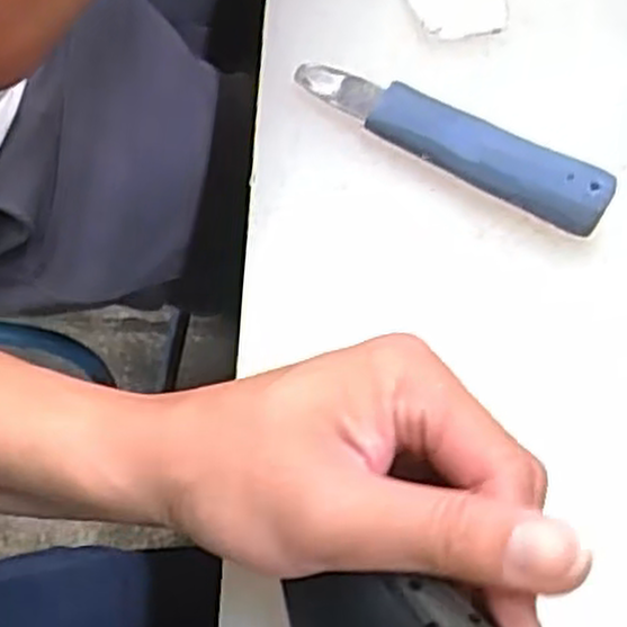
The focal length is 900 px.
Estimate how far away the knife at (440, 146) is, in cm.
41.5
